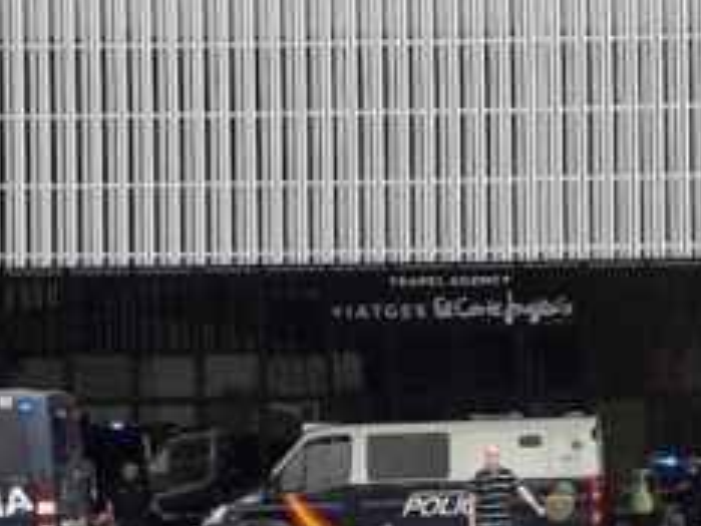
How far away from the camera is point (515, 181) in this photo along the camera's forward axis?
34.9m

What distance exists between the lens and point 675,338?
41.5 metres

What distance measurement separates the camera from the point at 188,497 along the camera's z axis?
3973cm

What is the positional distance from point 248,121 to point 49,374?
7857mm

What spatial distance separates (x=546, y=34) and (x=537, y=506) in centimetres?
512

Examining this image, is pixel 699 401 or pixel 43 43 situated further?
pixel 699 401

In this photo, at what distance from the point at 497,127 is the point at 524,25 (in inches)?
43.9

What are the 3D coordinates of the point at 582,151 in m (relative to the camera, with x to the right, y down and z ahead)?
(2.44, -1.17, 34.79)

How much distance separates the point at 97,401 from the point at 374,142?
26.6ft

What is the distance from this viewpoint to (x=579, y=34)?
1368 inches

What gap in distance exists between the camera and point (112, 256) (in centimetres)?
3503

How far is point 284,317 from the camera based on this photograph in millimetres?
41562

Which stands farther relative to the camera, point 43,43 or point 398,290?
point 398,290

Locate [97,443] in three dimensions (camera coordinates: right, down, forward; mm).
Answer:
(-3092, 2210, 40778)

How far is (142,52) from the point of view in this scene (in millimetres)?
34949

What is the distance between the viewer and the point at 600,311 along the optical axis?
41445mm

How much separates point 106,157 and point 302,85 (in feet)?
7.21

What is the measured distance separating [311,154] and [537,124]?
7.88 ft

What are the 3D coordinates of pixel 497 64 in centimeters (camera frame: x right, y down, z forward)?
(155, -209, 3481)

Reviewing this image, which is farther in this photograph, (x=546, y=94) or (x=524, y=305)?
(x=524, y=305)

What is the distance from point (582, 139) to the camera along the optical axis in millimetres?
34755
